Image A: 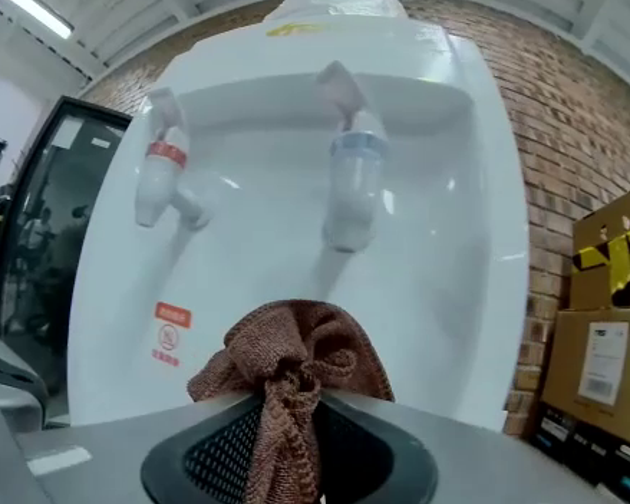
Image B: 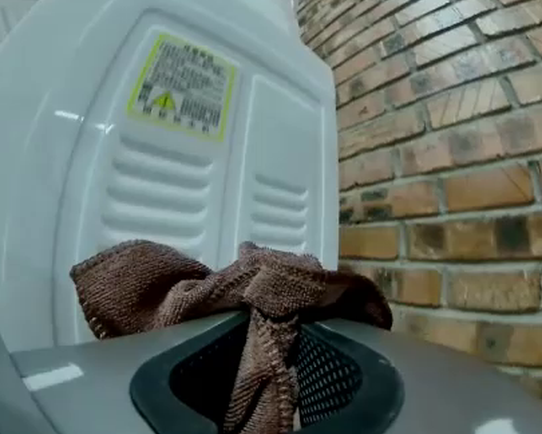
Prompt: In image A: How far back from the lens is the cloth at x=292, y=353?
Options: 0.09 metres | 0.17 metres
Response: 0.09 metres

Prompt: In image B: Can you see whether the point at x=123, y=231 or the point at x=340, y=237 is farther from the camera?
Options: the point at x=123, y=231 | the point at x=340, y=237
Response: the point at x=340, y=237

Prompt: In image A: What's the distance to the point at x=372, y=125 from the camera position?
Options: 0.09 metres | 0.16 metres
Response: 0.09 metres

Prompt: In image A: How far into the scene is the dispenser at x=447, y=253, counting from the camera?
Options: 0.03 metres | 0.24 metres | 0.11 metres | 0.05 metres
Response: 0.11 metres

